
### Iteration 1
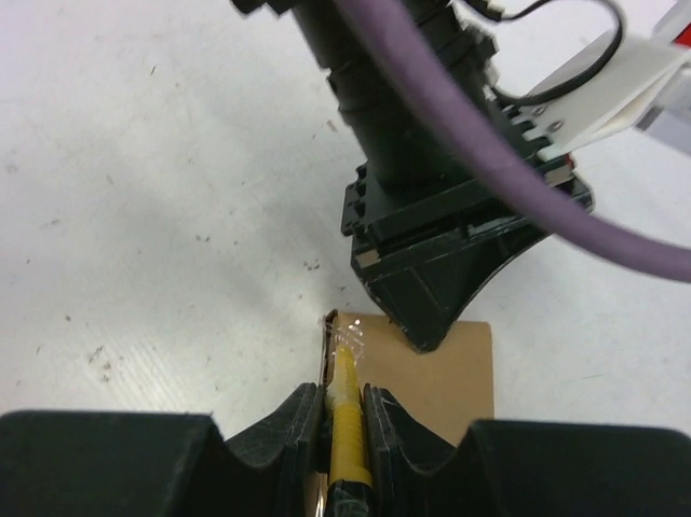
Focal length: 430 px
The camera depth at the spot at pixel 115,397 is 261 millimeters.
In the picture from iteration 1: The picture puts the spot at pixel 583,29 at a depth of 353 millimeters.
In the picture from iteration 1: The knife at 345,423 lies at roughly 111 millimeters from the camera.

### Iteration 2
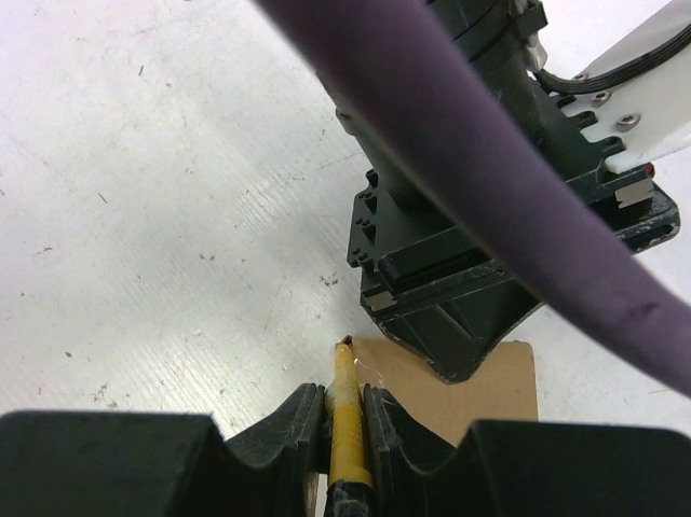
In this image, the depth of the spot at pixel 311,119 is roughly 299 millimeters.
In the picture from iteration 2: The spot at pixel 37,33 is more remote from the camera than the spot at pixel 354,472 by 207 millimeters.
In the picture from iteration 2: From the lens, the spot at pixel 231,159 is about 291 millimeters away.
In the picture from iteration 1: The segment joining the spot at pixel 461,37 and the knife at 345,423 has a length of 131 millimeters.
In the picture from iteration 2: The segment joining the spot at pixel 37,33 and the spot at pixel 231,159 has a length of 174 millimeters.
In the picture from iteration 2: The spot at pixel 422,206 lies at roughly 142 millimeters from the camera.
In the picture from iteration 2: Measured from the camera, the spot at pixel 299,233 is 283 millimeters away.
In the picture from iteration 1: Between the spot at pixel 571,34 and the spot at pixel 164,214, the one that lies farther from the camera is the spot at pixel 571,34.
